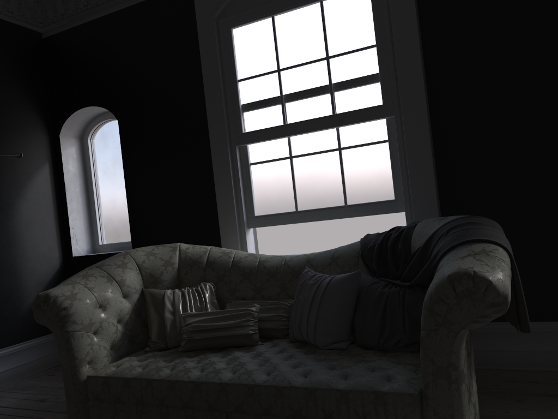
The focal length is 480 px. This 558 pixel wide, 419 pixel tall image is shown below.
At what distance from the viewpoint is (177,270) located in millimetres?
3650

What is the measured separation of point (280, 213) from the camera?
4.09 metres

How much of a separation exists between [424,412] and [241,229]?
2.43 meters

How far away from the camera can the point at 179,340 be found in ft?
10.6

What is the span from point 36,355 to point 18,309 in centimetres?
50

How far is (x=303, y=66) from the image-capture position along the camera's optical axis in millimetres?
3904

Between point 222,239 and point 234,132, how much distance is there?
0.93 metres

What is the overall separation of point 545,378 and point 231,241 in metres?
2.53

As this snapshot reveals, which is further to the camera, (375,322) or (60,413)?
(60,413)

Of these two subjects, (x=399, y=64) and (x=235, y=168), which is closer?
(x=399, y=64)

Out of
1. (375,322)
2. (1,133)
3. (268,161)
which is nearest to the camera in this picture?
(375,322)

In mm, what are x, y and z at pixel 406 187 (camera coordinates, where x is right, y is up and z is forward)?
(942, 235, 3578)

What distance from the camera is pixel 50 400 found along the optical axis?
12.7 ft

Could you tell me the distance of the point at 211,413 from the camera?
2546mm

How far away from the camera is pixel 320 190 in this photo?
3948 millimetres

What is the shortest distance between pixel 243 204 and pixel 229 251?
1.89 feet

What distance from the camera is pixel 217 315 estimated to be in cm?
317

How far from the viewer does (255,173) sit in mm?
4187

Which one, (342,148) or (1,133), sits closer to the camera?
(342,148)

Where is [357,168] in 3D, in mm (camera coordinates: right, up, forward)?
(617, 396, 3809)

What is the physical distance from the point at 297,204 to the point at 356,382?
6.56 ft

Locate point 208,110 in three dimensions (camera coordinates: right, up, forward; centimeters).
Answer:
(-61, 95, 423)

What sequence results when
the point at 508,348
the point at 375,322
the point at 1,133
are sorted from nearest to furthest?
the point at 375,322
the point at 508,348
the point at 1,133
